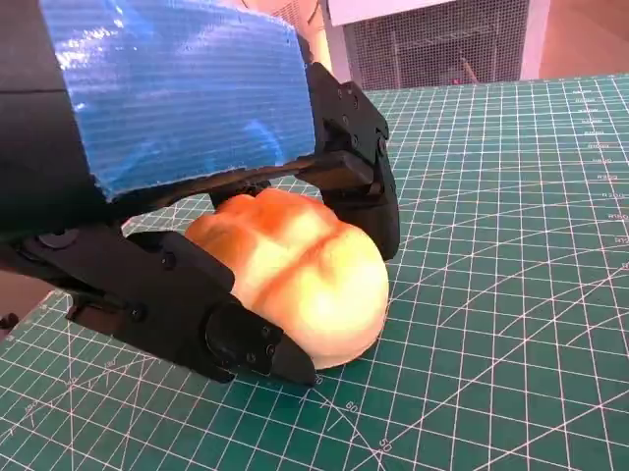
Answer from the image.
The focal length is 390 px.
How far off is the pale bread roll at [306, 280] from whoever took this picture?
Approximately 12.4 centimeters.
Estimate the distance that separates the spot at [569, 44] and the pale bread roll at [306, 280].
Best guess: 273.3 centimeters.
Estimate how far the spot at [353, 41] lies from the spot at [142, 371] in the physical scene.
Around 127.6 centimeters, point to point.
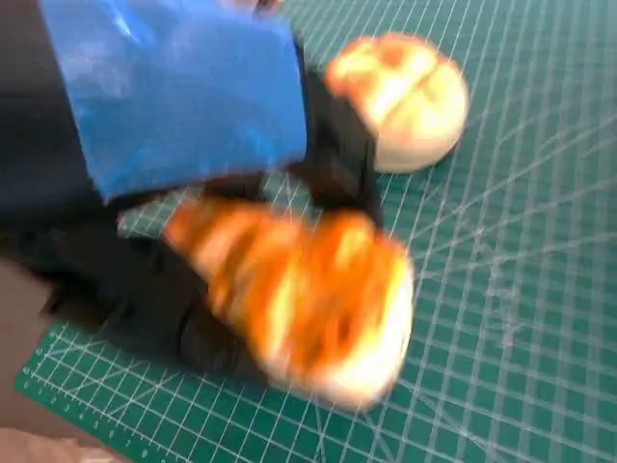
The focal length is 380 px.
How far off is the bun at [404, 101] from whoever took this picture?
Approximately 18.1 centimeters.
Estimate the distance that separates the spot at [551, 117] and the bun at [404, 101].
Best guess: 9.2 centimeters.
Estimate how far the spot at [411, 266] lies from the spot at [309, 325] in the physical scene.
Around 8.4 centimeters, point to point.
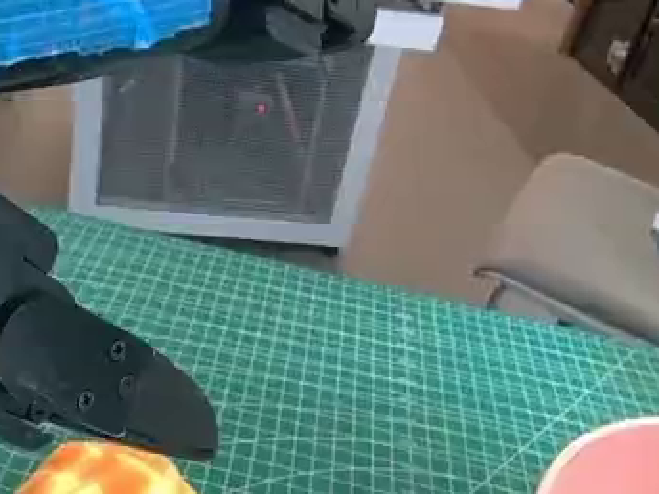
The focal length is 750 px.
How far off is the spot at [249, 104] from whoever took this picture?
Approximately 157.6 centimeters.
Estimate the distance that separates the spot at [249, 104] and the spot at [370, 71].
Best guess: 26.1 centimeters.
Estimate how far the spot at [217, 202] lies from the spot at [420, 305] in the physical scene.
Around 126.7 centimeters, point to point.
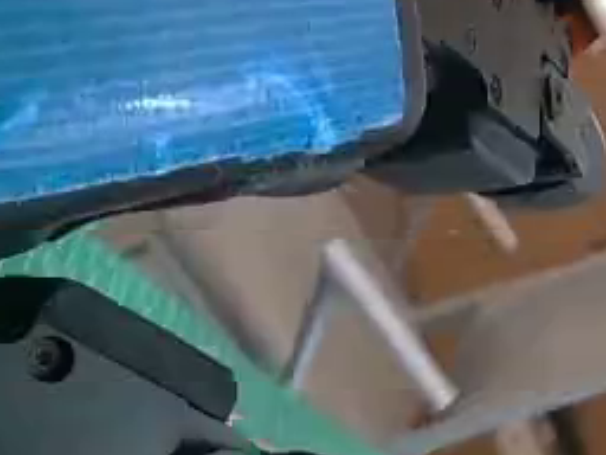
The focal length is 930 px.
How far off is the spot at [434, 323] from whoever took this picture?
Approximately 140.2 centimeters.
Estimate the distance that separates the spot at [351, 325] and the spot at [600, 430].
Best guess: 109.6 centimeters.
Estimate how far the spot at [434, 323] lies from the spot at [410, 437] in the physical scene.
Around 37.9 centimeters, point to point.
